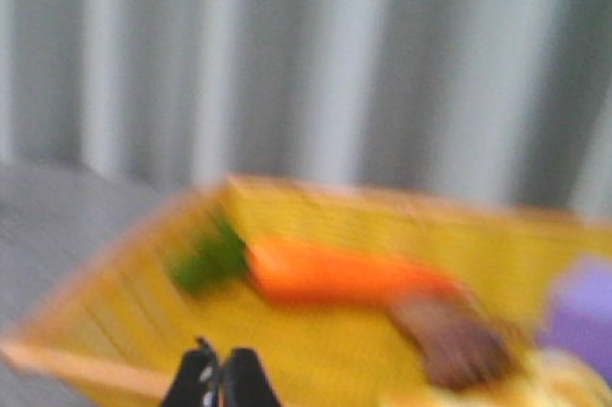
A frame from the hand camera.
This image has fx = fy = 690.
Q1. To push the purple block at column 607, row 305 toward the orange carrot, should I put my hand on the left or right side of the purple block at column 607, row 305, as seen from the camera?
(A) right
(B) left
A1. A

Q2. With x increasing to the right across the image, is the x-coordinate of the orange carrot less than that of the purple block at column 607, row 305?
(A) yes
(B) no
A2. A

